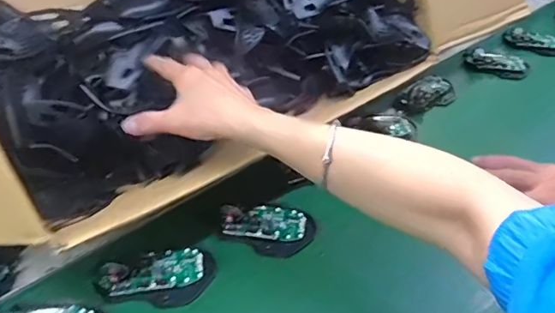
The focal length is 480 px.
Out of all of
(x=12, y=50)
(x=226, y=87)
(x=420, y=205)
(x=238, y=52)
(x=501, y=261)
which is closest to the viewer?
(x=501, y=261)

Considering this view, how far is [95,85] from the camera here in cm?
52.9

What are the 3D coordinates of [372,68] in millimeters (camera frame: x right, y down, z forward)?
(118, -109, 595)

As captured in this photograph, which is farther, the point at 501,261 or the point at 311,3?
the point at 311,3

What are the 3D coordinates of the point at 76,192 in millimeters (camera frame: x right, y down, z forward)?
(-195, 36, 489)

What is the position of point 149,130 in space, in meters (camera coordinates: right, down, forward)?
(-0.120, -0.024, 0.470)

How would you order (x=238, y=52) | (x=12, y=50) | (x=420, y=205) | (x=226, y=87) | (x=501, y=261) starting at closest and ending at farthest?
(x=501, y=261) → (x=420, y=205) → (x=226, y=87) → (x=12, y=50) → (x=238, y=52)

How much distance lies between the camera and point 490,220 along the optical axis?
33.6 centimetres

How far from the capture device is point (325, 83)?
1.968ft

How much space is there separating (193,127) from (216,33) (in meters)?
0.206

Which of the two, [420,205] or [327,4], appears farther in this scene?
[327,4]

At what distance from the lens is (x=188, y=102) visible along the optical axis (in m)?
0.447

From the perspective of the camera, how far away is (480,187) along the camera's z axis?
13.63 inches

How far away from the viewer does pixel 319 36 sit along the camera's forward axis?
0.597 meters

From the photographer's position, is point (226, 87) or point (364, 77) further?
point (364, 77)

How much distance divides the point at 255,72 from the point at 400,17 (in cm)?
20.5

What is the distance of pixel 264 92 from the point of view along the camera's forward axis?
0.608 metres

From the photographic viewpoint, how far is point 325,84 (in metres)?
0.600

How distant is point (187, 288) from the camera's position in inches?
19.33

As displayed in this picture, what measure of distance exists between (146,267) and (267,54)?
293 millimetres

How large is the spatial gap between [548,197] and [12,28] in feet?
2.010

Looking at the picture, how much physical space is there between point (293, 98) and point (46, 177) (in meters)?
0.294

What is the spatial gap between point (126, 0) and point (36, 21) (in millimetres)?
95
